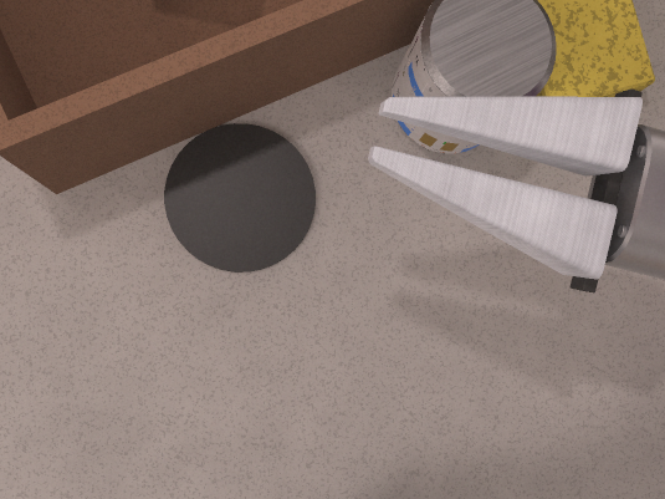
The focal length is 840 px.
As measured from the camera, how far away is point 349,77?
1.794ft

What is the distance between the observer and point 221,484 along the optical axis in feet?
1.69

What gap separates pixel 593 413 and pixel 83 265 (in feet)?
1.10

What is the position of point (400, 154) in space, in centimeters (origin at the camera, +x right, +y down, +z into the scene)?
(2.8, -3.8, 33.9)

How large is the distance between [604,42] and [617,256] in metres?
0.23

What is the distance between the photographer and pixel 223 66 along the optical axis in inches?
16.96

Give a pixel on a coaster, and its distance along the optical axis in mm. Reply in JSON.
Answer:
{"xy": [240, 197], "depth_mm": 529}

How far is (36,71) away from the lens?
0.53 metres

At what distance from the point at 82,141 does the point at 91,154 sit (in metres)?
0.03

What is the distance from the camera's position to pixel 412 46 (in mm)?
472

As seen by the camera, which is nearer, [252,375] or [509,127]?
[509,127]

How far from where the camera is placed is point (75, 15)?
0.53 m

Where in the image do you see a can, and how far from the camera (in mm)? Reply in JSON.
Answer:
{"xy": [476, 50], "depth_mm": 440}

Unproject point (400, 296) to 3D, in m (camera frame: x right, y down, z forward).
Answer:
(0.044, 0.030, 0.535)

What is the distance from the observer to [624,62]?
52.6cm

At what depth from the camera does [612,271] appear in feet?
1.80

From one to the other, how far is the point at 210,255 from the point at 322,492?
161 mm
